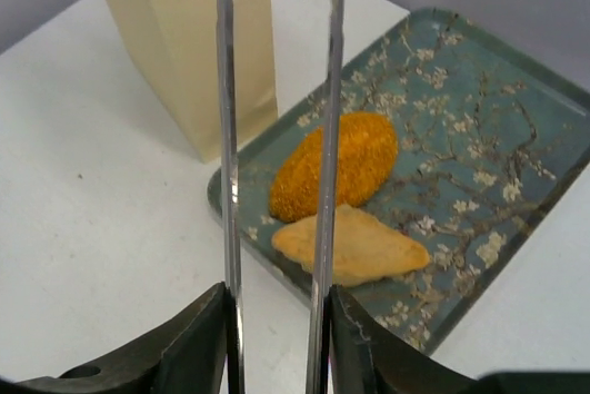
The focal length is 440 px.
The cream paper bag at (165, 12) gets reached by a sideways scan starting at the image centre if the scan goes which way, right or left?
Answer:
left
Is the claim 'the cream paper bag at (165, 12) is not on the left side of the photo' correct?
Answer:
no
